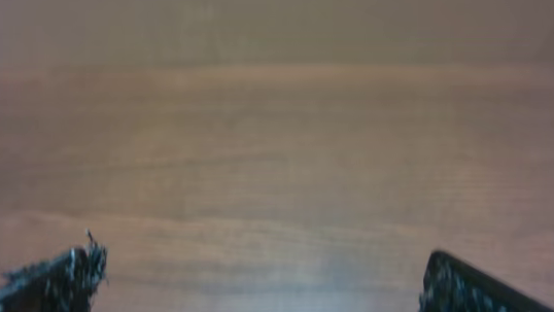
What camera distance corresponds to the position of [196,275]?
36.1 cm

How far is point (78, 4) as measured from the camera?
1.992 ft

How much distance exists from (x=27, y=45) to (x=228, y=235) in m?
0.637

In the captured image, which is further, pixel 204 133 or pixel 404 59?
pixel 404 59

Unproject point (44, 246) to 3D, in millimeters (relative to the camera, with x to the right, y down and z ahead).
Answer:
(-278, 109, 390)

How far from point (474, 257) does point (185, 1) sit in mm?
589

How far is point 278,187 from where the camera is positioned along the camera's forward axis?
443mm

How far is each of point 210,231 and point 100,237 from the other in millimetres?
135

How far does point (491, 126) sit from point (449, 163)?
0.378 feet

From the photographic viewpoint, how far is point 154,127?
0.542m

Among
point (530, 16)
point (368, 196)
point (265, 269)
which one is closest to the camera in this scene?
point (265, 269)

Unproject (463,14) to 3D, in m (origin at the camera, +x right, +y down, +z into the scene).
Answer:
(0.327, -0.247, 0.585)

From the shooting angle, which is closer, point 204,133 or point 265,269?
point 265,269

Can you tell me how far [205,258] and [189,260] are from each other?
0.057 feet

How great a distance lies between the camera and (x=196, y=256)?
37.7 centimetres

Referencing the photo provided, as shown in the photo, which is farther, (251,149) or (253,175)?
(251,149)

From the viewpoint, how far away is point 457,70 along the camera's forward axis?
0.623m

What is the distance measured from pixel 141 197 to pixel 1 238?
172 millimetres

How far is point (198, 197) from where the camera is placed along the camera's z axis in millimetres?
436

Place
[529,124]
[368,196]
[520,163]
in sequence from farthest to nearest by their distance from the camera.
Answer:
[529,124]
[520,163]
[368,196]

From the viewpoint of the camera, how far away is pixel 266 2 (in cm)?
58.8

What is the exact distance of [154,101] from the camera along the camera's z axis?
596mm

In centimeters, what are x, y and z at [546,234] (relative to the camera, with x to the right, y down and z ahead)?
(29.7, 8.6, 38.1)
